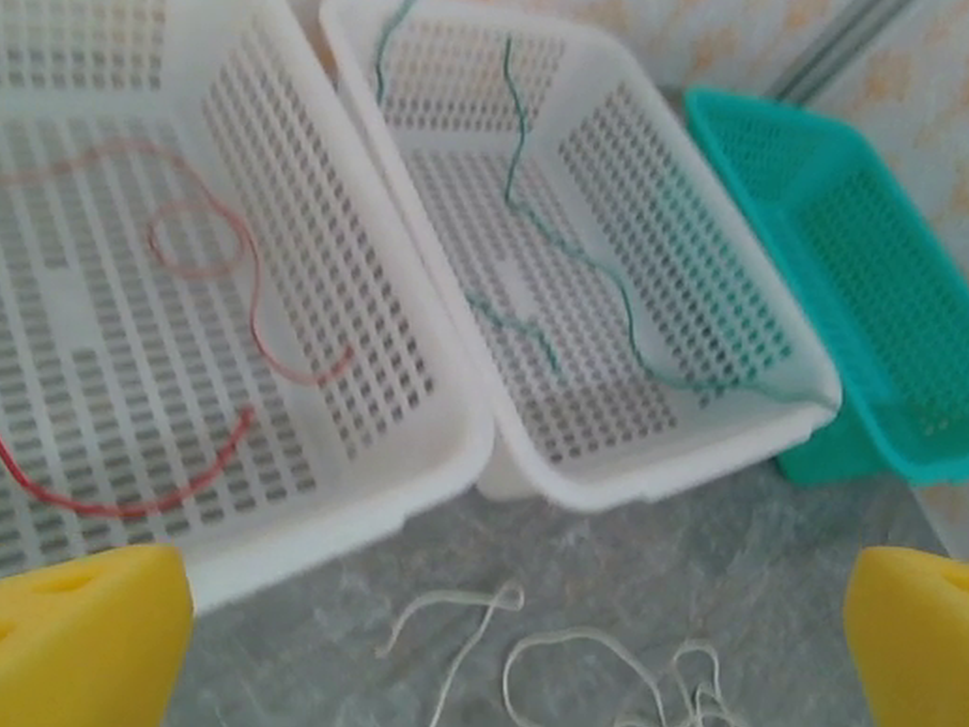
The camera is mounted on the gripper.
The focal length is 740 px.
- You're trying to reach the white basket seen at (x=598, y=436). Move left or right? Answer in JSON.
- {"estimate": "right"}
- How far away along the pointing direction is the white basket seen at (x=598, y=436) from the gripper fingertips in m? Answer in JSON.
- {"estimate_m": 0.331}
